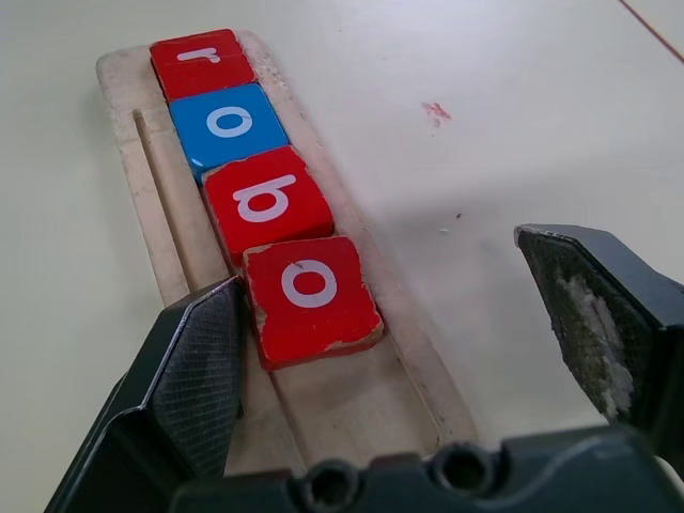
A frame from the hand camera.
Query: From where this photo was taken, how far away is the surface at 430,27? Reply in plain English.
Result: Close to 7.4 in.
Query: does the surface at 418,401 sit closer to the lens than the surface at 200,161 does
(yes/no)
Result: yes
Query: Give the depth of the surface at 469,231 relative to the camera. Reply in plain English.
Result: Close to 5.4 in.
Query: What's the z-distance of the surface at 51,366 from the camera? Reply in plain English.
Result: Around 4.0 in.
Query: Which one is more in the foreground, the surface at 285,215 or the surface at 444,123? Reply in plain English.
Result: The surface at 285,215 is in front.
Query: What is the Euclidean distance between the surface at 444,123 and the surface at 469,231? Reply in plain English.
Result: Looks like 1.9 in.
